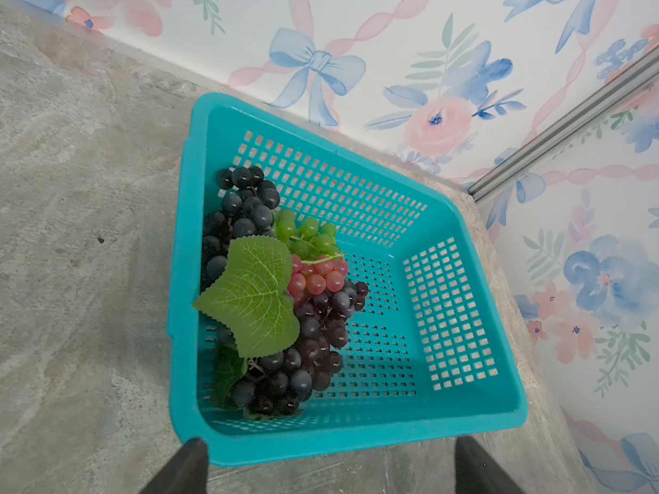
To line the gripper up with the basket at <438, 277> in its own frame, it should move 0.135 metres to the right and 0.151 metres down.
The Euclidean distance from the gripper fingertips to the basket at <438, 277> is 0.390 metres.
